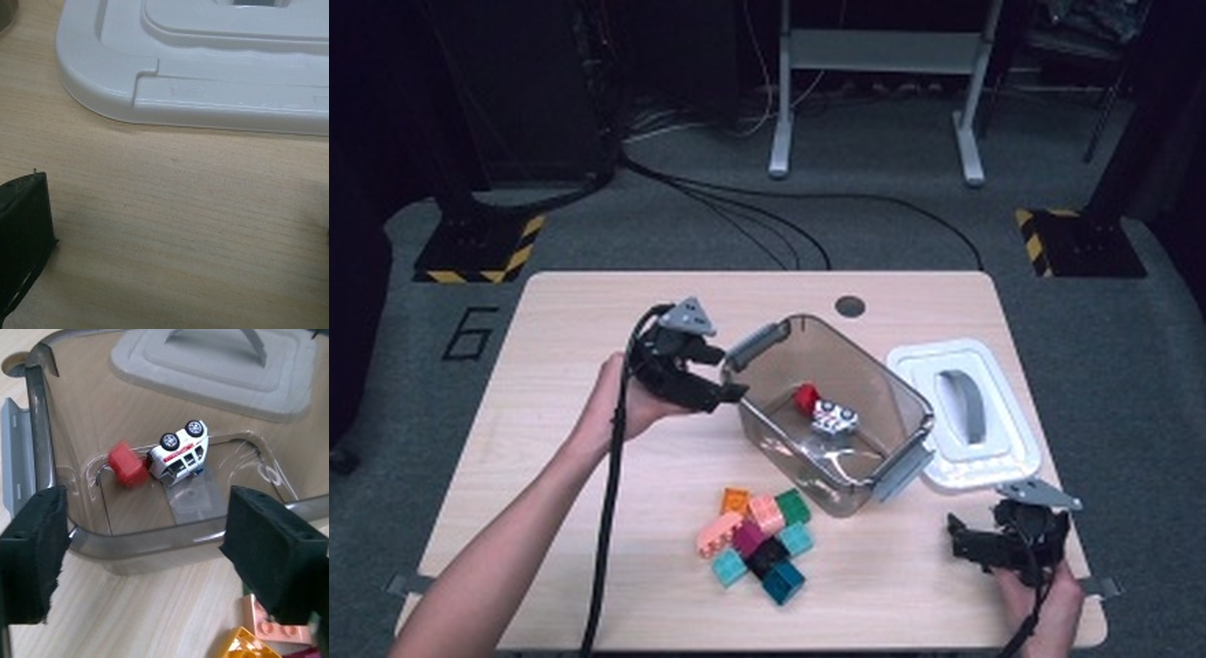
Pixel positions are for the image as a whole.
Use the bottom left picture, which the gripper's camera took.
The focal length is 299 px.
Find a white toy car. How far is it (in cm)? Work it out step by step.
Pixel: (178, 454)
Opposite edges: (149, 470), (207, 440)
Size in the image = sqrt((207 - 149)^2 + (470 - 440)^2) = 65 px
Real size ≈ 5.9 cm
Depth = focal length * real size / size in the image = 299 * 5.9 / 65 = 27.1 cm
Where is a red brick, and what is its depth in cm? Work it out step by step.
Pixel: (126, 465)
Opposite edges: (111, 449), (142, 484)
Size in the image = sqrt((142 - 111)^2 + (484 - 449)^2) = 47 px
Real size ≈ 4.5 cm
Depth = focal length * real size / size in the image = 299 * 4.5 / 47 = 28.6 cm
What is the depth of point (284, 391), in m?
0.34
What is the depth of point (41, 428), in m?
0.16
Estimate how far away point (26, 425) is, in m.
0.20
